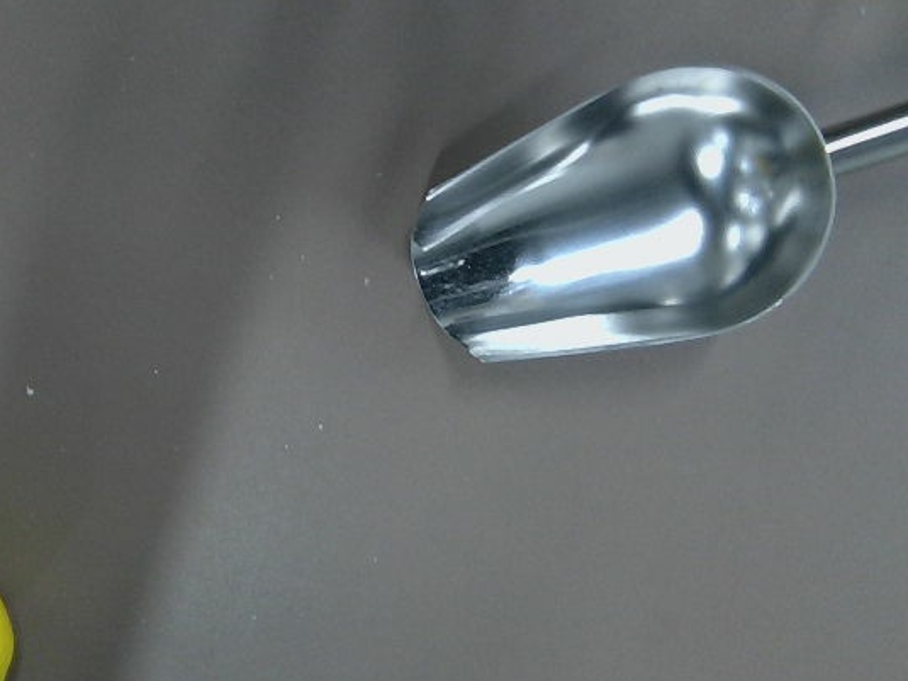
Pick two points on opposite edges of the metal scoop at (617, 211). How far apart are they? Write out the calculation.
Physical span ≈ 15.1 cm
Opposite edges: (413, 239), (834, 183)
Span in the image = √((834 - 413)² + (239 - 183)²) = 425 px
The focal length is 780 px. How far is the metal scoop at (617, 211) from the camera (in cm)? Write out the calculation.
Distance from the camera = focal length · physical span / span in the image = 780 · 15.1 / 425 = 27.7 cm
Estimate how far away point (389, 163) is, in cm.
31.4
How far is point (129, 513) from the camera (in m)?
0.326
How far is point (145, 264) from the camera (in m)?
0.316
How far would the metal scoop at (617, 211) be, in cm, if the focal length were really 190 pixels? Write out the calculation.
Distance from the camera = focal length · physical span / span in the image = 190 · 15.1 / 425 = 6.8 cm
